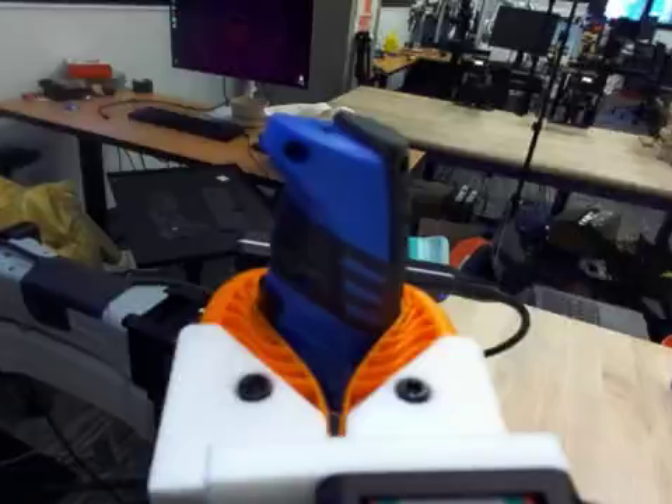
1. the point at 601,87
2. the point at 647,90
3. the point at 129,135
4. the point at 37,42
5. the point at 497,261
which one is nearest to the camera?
the point at 497,261

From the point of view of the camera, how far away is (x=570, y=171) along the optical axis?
77.08 inches

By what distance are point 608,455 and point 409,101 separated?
2.277 meters

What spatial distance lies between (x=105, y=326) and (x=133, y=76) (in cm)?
215.3

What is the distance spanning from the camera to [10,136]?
1.828 metres

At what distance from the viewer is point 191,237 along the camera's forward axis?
85.2 centimetres

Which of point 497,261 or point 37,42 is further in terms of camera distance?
point 37,42

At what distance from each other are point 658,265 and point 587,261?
0.304m

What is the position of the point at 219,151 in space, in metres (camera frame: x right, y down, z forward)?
(-0.367, -0.315, 1.592)

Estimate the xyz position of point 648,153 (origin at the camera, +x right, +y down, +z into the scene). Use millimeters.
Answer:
(1393, -441, 2315)

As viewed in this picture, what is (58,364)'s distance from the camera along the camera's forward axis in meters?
0.422

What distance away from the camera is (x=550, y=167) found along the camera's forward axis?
1.969 metres

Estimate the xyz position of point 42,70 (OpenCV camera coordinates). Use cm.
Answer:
(-108.9, -67.4, 185.8)

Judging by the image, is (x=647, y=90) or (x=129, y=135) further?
(x=647, y=90)

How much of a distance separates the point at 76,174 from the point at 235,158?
1.026 meters

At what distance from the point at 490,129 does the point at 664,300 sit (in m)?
1.161

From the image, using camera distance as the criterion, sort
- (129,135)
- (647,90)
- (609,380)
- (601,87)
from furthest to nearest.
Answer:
(647,90), (601,87), (129,135), (609,380)

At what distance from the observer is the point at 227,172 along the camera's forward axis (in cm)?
108.4

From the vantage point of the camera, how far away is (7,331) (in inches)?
16.96

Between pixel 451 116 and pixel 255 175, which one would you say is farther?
pixel 451 116

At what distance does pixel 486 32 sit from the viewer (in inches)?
174.18

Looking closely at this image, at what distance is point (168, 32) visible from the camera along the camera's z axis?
2326 mm

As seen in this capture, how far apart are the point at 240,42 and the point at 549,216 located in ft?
6.360
